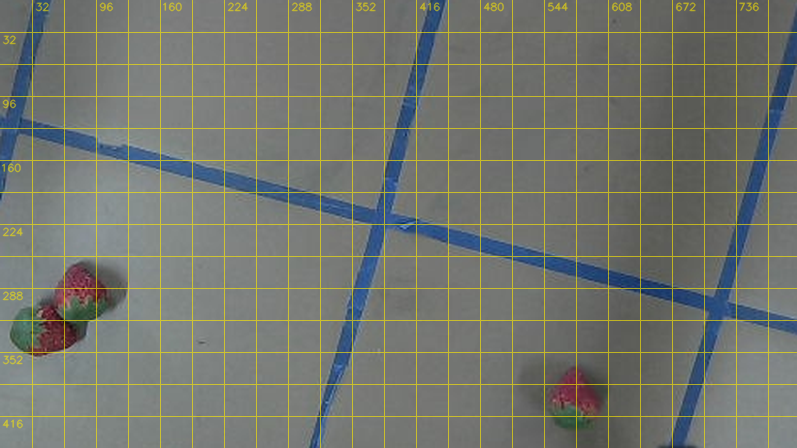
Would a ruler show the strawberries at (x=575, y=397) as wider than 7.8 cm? No
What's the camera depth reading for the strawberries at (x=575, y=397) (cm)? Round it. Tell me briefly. It's 50 cm away.
